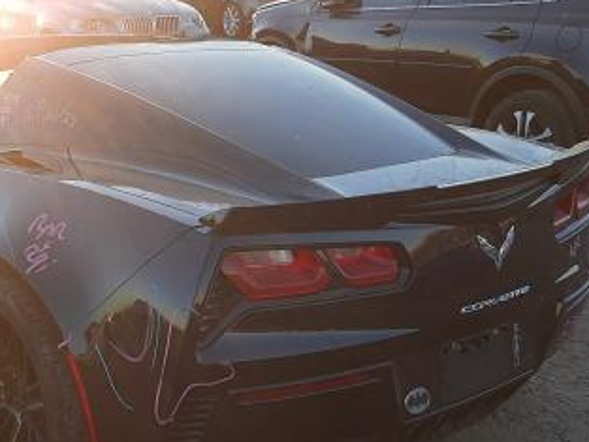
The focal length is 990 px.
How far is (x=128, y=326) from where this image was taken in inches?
98.0

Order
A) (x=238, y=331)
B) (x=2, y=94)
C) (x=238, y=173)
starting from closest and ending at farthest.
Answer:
(x=238, y=331)
(x=238, y=173)
(x=2, y=94)

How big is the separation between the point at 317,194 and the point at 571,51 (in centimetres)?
460

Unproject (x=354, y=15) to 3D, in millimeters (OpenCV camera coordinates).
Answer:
(491, -1696, 8399)

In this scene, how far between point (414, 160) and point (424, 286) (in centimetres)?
72

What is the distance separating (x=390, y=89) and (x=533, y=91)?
1310 millimetres

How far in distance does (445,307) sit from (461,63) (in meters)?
5.11

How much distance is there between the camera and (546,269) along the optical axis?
2938 mm

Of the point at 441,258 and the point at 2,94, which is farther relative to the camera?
the point at 2,94

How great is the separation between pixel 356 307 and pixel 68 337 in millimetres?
784

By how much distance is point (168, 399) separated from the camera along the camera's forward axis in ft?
7.93

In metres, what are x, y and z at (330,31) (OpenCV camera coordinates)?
(0.30, -1.61, 8.58)

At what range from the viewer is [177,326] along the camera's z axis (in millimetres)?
2383

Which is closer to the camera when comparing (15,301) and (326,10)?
(15,301)

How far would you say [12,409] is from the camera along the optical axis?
294 centimetres

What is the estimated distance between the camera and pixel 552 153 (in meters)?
3.44

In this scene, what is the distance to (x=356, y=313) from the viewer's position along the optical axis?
2.49 metres

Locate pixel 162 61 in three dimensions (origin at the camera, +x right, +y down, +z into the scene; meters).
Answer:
(-0.48, -0.58, 3.58)

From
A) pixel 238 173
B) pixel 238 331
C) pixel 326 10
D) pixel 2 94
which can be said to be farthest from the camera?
pixel 326 10

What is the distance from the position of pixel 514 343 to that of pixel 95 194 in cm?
128

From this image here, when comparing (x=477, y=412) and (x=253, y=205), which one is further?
(x=477, y=412)

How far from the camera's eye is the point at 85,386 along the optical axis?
2586 millimetres

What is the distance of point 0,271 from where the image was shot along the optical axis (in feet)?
9.60
